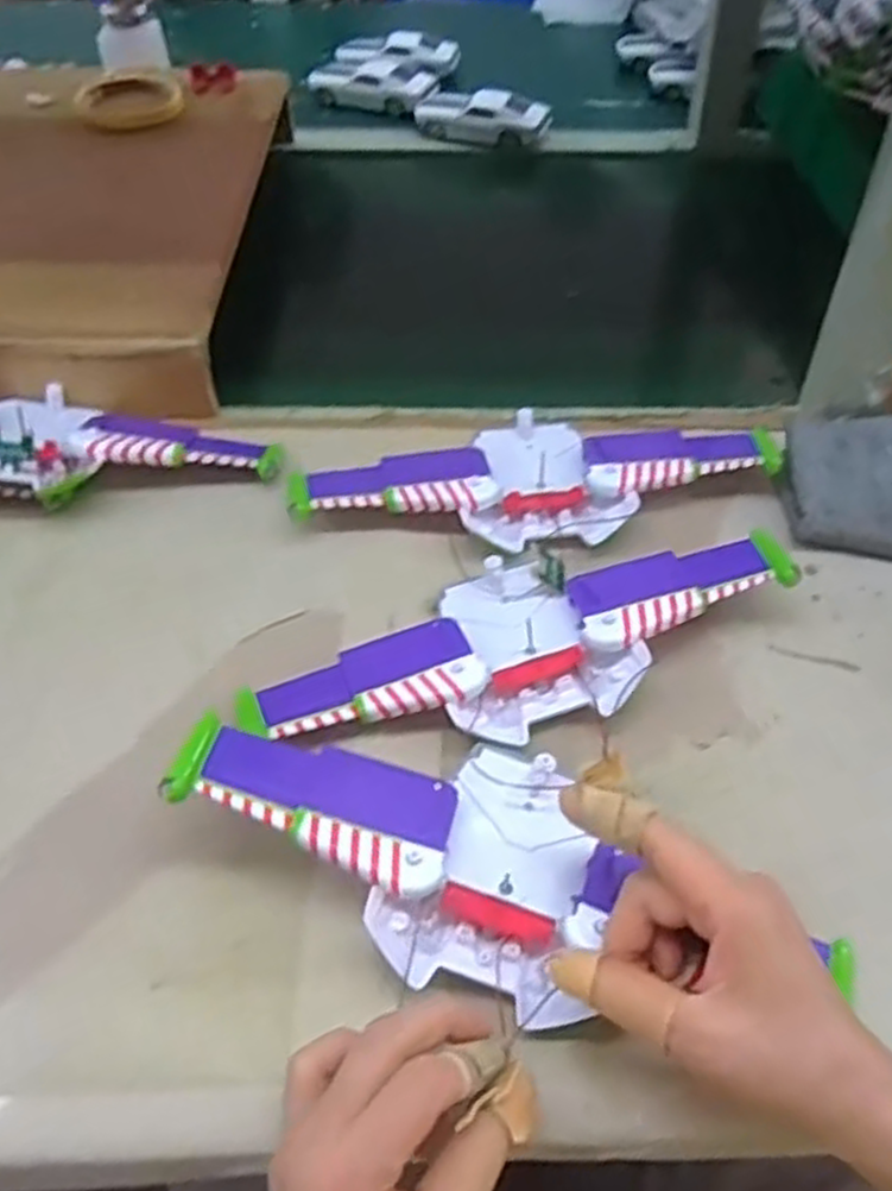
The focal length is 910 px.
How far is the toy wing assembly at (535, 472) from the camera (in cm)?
55.3
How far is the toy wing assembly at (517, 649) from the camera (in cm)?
47.2
